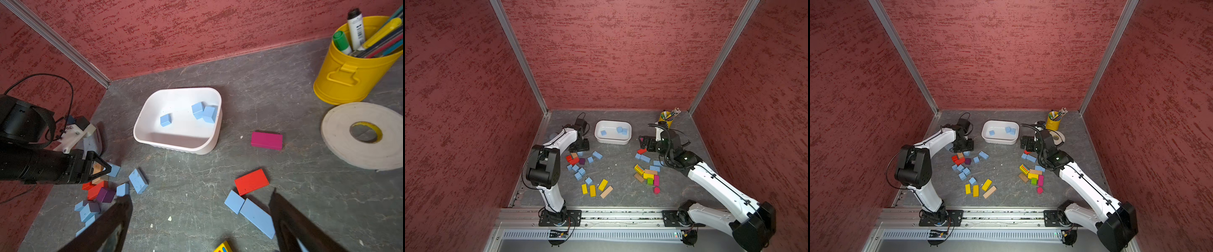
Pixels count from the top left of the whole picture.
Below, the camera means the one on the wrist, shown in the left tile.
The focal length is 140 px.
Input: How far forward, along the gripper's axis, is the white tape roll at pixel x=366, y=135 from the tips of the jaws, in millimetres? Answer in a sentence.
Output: Along the tool axis, the white tape roll at pixel x=366, y=135 sits beyond the tool tip by 163 millimetres.
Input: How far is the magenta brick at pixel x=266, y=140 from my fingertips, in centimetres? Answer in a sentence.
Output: The magenta brick at pixel x=266, y=140 sits 25.7 centimetres from the gripper's fingertips.
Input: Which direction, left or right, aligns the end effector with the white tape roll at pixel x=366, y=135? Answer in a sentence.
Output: The white tape roll at pixel x=366, y=135 is positioned to the gripper's right.
